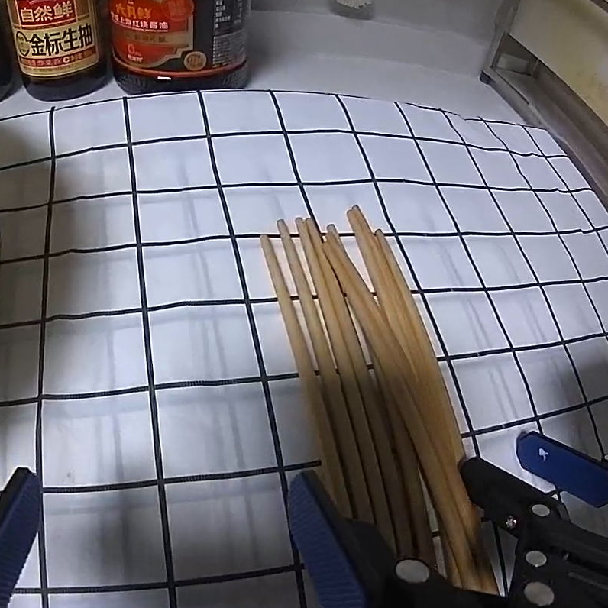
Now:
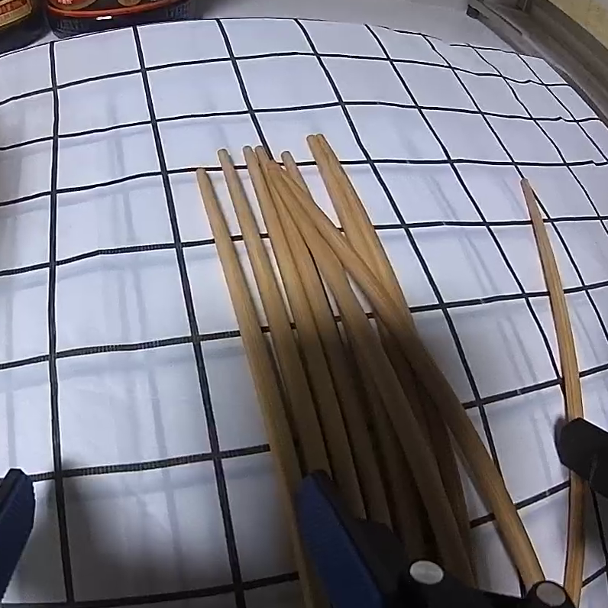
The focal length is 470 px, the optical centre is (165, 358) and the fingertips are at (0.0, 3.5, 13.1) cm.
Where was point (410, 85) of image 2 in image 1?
[430, 163]
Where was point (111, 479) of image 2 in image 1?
[202, 485]
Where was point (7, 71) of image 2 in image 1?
[84, 121]
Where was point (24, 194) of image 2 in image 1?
[113, 243]
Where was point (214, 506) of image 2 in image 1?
[280, 507]
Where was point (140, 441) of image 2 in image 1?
[224, 458]
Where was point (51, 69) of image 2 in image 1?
[126, 126]
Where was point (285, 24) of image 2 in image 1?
[327, 100]
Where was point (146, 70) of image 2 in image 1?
[210, 136]
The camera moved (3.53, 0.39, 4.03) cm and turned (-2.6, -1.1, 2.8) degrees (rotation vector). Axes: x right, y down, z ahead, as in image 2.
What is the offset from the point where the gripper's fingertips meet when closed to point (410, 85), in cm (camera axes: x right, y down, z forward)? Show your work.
Same point in image 1: (430, 163)
Lens distortion: too large to triangulate
Estimated depth ≈ 20.1 cm
Right of the camera ≈ 13.6 cm
Down from the camera ≈ -15.1 cm
Offset = (right, down, depth) - fingertips = (13.6, -15.1, 20.1) - (0.0, 3.5, 13.1) = (13.6, -18.6, 7.0) cm
Between the fingers? no
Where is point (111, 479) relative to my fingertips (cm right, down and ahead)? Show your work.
Same point in image 1: (202, 485)
Lens distortion: small
With the camera's turn undone = (202, 485) rotated by (2.6, 1.1, -2.8) degrees = (216, 460)
Disparity in x = 216 - 111 = 105 px
Pixels from centre = 216 - 165 = 51 px
Depth = (focal length · move right - pixels from centre · move ahead) / disparity = (470 · 3.53 - 51 · 4.03) / 105 = (1659.1 - 205.53) / 105 = 1453.57 / 105 = 13.8 cm
Right of the camera = (x - centre x) · depth / focal length = (111 - 165) · 13.8 / 470 = -1.6 cm
Down from the camera = (y - centre y) · depth / focal length = (479 - 358) · 13.8 / 470 = 3.6 cm
Offset = (right, down, depth) - fingertips = (-1.6, 3.6, 13.8) - (0.0, 3.5, 13.1) = (-1.6, 0.1, 0.7) cm
Between the fingers? maybe
